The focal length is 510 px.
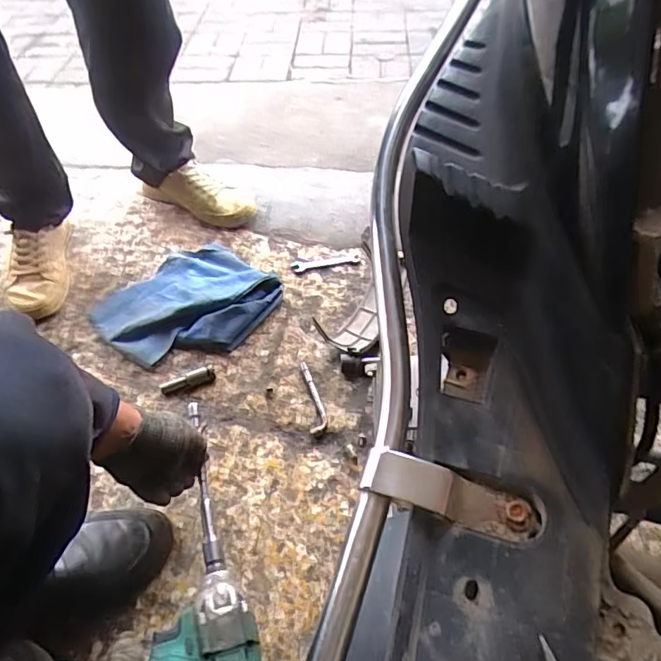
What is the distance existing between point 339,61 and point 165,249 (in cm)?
99.6

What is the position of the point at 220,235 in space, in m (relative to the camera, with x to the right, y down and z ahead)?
(-0.204, -0.176, 0.940)

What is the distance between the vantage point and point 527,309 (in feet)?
0.972

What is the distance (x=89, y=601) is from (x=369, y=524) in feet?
1.394

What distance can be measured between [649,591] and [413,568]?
0.160m

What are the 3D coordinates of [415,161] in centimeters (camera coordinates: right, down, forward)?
(5.4, -10.9, 32.7)

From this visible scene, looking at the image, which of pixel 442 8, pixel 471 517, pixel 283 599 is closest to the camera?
pixel 471 517

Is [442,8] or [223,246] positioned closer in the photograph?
[223,246]

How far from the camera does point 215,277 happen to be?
83.9 cm

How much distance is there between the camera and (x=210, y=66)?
5.466 feet

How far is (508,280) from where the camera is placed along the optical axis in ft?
1.004

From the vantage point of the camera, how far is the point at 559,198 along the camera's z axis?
28.5 cm

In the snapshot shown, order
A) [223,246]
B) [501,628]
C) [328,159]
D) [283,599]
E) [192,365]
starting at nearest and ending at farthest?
[501,628] < [283,599] < [192,365] < [223,246] < [328,159]

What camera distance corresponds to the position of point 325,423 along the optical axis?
68.5cm

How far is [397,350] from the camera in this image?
1.042 feet

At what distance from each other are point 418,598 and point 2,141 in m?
0.809

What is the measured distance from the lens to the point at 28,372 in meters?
0.255

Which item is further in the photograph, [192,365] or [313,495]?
[192,365]

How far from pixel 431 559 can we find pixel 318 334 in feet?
1.721

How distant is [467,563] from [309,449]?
0.415 m

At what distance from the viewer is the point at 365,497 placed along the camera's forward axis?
27.7 cm

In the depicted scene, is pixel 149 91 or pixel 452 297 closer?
pixel 452 297

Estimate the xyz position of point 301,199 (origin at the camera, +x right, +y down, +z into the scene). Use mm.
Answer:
(-56, -258, 999)
